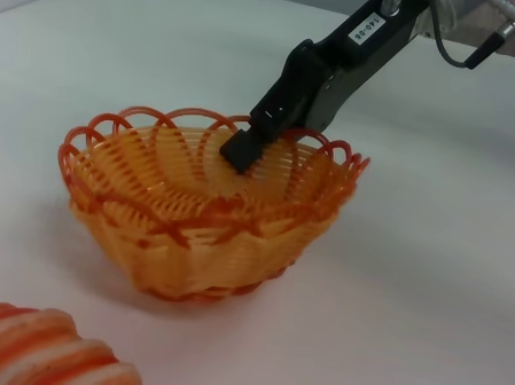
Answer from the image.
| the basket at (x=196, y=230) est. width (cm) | 11.6 |
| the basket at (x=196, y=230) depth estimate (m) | 0.274 |
